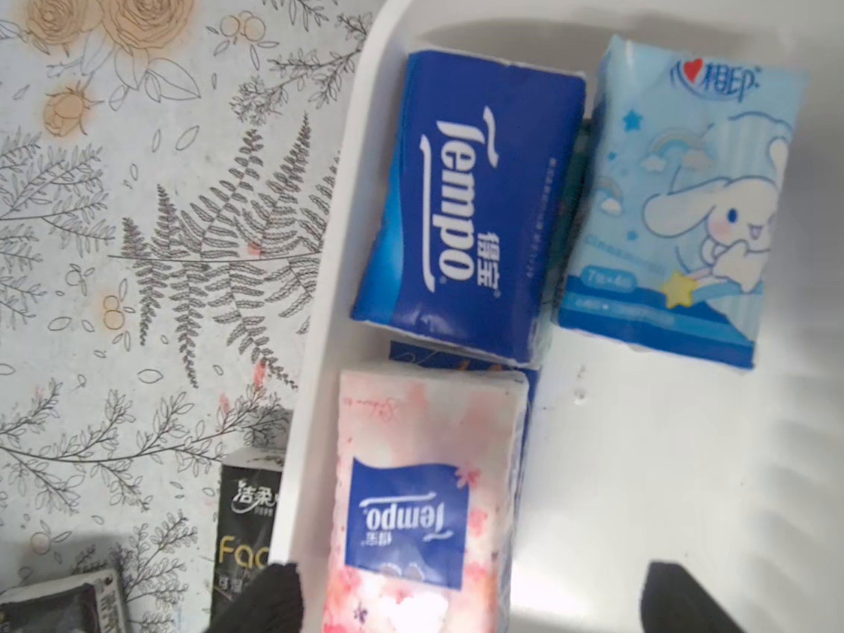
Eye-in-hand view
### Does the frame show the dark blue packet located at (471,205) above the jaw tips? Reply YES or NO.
YES

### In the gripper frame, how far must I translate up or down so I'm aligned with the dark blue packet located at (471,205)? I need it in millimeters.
50 millimeters up

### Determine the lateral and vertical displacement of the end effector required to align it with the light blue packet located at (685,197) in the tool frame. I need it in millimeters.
52 millimeters right and 54 millimeters up

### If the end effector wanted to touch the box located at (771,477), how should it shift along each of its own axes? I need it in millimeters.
107 millimeters right, 46 millimeters down and 75 millimeters forward

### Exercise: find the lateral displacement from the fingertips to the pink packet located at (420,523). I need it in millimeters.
14 millimeters left

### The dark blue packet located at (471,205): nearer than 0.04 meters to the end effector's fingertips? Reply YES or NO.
NO

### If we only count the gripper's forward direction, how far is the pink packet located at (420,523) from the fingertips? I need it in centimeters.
approx. 3.1 centimeters

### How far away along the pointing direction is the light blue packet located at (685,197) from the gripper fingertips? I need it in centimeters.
approx. 6.1 centimeters

